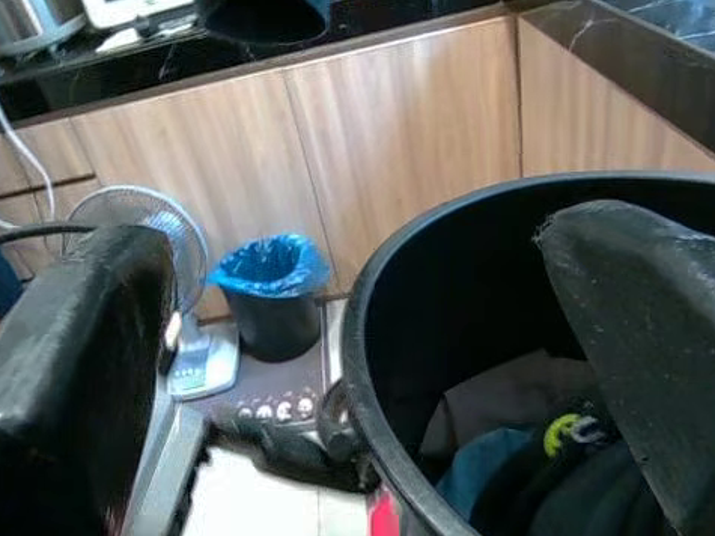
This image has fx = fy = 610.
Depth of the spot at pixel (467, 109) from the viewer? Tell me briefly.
1.26m or so.
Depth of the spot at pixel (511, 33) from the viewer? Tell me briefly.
1.19m or so.
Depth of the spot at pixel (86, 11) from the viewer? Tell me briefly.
1.31m or so.
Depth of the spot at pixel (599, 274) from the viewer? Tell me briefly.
0.09m or so.
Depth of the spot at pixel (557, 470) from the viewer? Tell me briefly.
0.31m or so.
